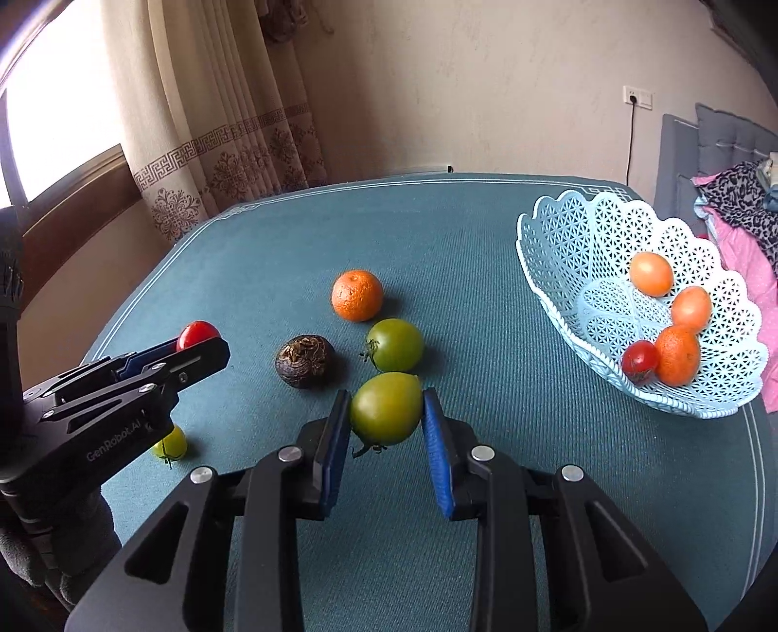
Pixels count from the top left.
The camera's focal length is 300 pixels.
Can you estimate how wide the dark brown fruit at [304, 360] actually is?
Something like 4.2 cm.
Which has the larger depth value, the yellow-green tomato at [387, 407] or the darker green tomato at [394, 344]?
The darker green tomato is deeper.
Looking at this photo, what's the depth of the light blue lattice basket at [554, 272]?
Somewhere near 20.0 cm.
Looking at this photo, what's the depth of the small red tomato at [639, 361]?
The camera is 12.9 cm from the small red tomato at [639, 361].
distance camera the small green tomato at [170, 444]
It's roughly 15.7 cm from the lens.
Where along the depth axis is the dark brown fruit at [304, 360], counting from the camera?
Estimated at 18.7 cm.
